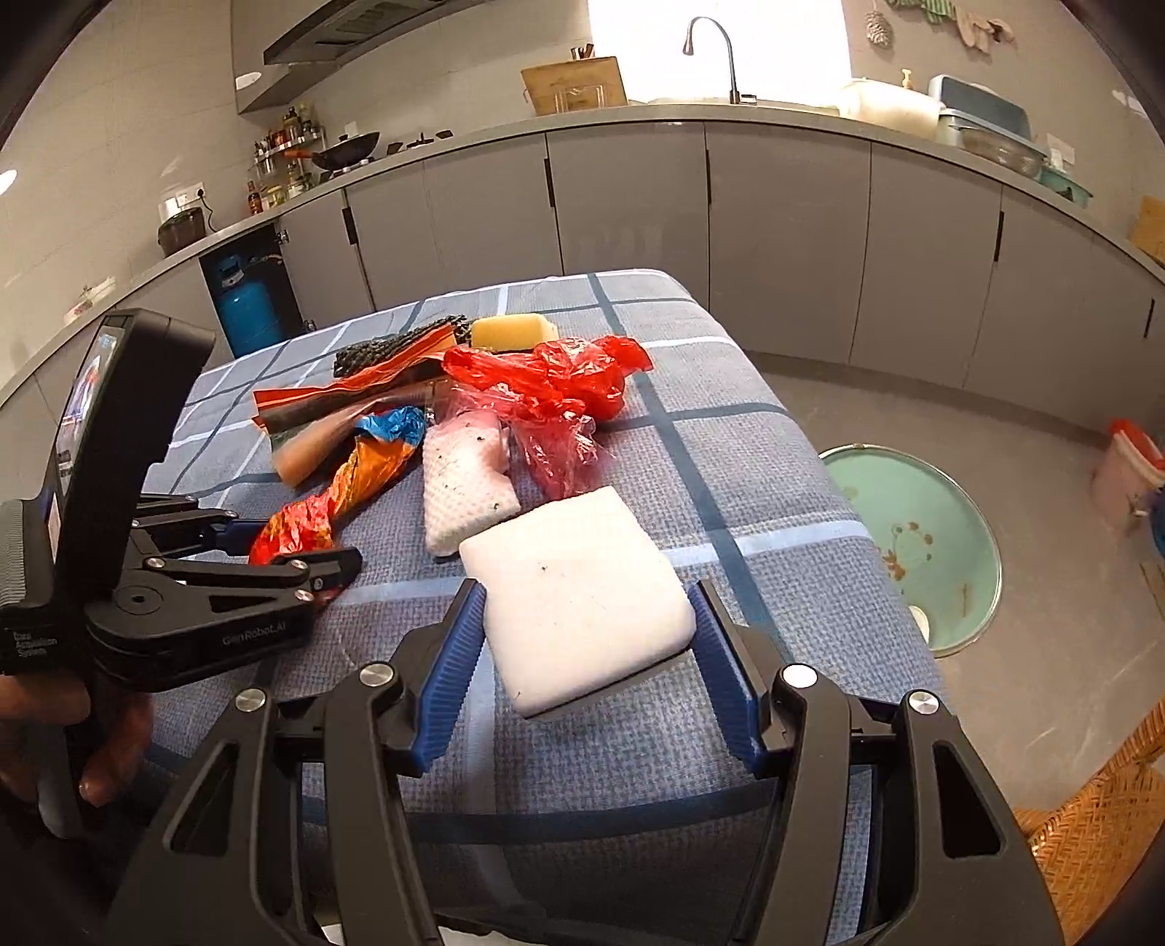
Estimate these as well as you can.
[request] Would a person carrying the white foam block @ (584, 602) over to the green basin @ (940, 553) have to move it toward the right or the left side of the photo?
[reply] right
[request] Is the white foam block @ (584, 602) narrower than 0.1 m or not? Yes or no?
[reply] yes
[request] Looking at the white foam block @ (584, 602), would the green basin @ (940, 553) have to come closer to the camera or go farther from it to end up there?
[reply] closer
